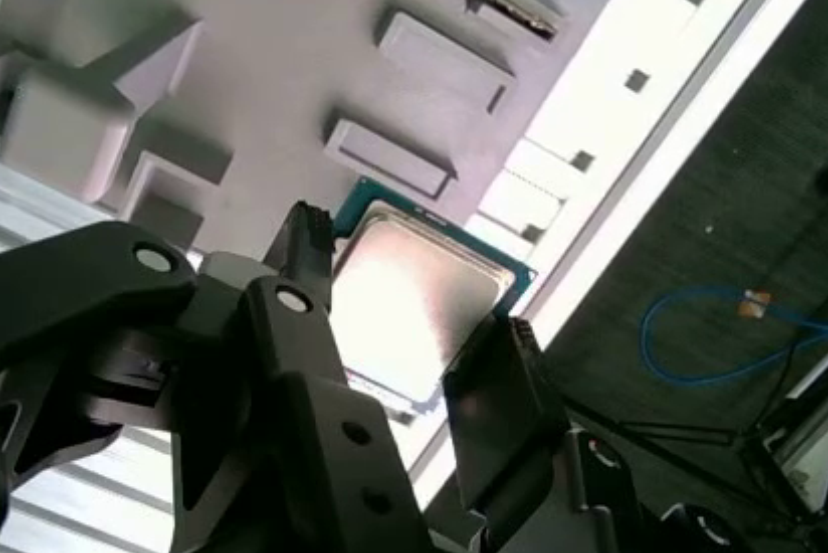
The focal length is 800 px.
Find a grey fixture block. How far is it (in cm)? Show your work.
Location: (439, 61)
Opposite edges: (384, 30), (503, 98)
Span in pixels = √((503 - 384)² + (98 - 30)²) = 137 px
Real span ≈ 5.6 cm
Depth = focal length · real span / span in pixels = 800 · 5.6 / 137 = 32.7 cm
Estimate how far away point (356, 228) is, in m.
0.15
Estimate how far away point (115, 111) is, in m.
0.21
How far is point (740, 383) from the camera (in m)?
1.40
